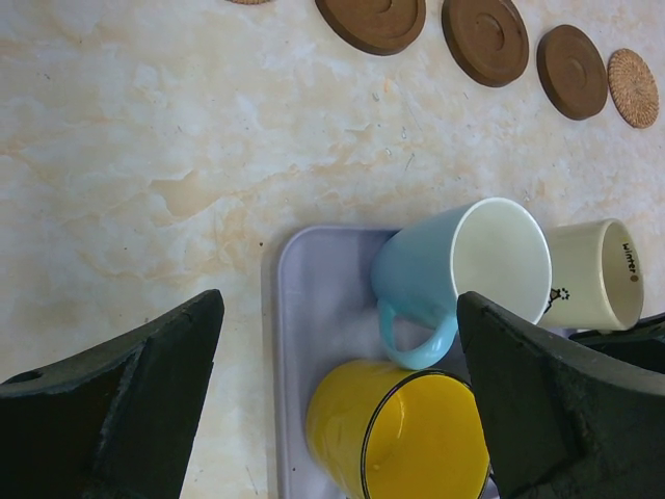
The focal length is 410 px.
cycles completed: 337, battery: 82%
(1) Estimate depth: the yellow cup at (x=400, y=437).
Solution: 28.3 centimetres
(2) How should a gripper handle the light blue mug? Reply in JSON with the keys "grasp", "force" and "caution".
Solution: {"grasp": "hold it by the handle or pinch the wall at the rim", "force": "gentle but firm", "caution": "lift it slowly so it does not knock the mugs beside it"}
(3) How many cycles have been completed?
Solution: 337 cycles have been completed.
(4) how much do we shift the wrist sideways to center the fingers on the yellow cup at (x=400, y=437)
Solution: right 4.3 centimetres
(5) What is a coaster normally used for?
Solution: It goes under a drink to protect the surface below from heat and moisture.
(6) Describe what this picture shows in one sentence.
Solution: Several mugs lie on their sides in a pale grey tray on a marble-patterned surface, with round brown coasters along the top and dark gripper fingers at the bottom.
